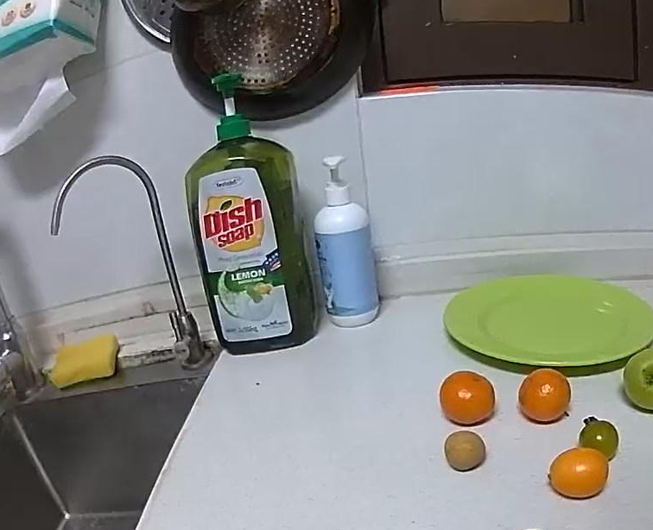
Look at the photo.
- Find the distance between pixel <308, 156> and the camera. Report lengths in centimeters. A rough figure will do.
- 63 cm.
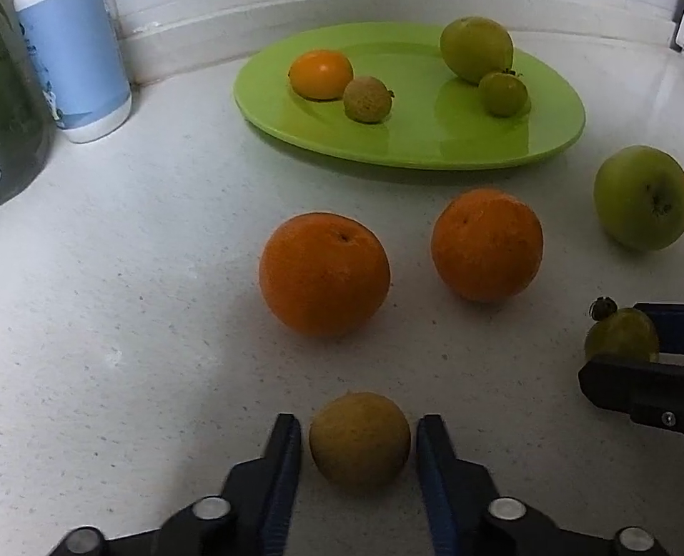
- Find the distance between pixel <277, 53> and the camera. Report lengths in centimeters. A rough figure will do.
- 28 cm.
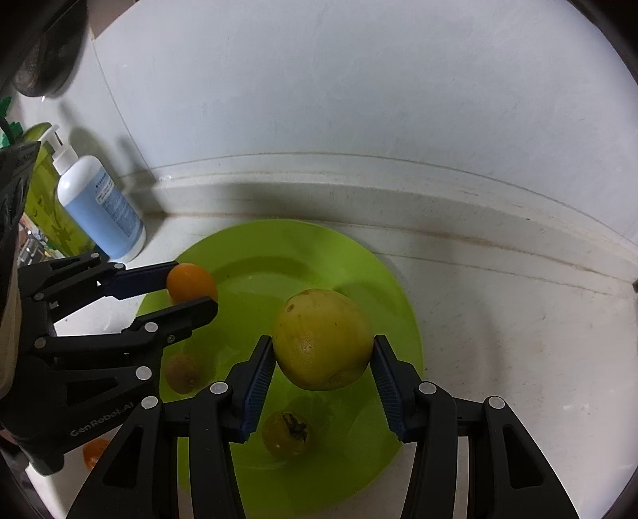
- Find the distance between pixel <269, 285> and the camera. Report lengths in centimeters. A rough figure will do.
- 19 cm.
